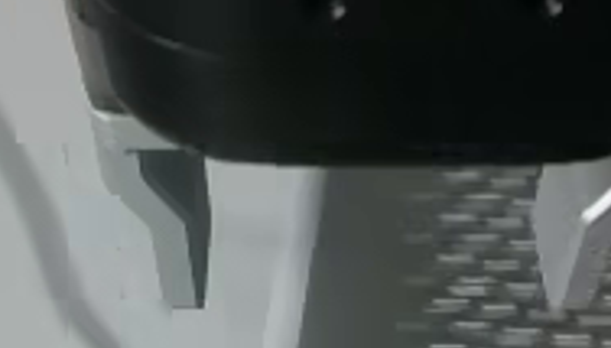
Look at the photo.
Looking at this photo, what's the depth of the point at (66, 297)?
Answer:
That's 40 centimeters.
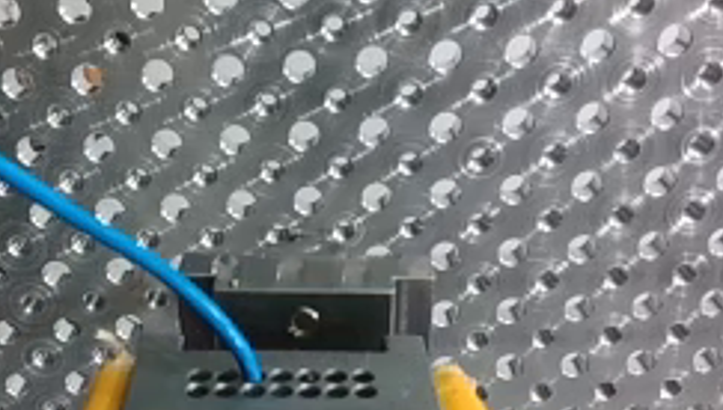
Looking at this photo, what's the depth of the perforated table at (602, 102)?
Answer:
That's 25 centimeters.
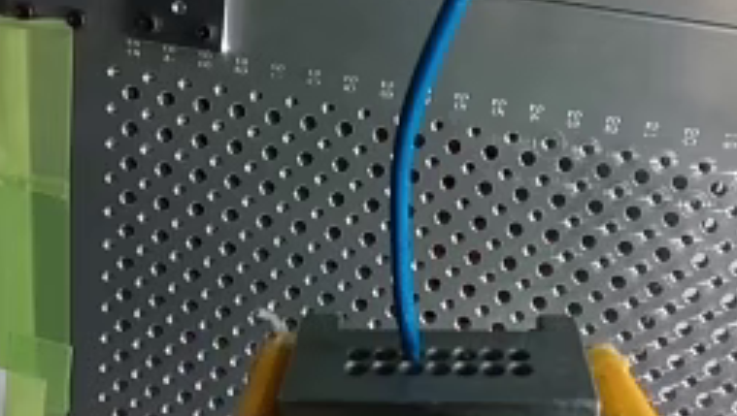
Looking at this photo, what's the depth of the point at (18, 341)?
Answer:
That's 55 centimeters.
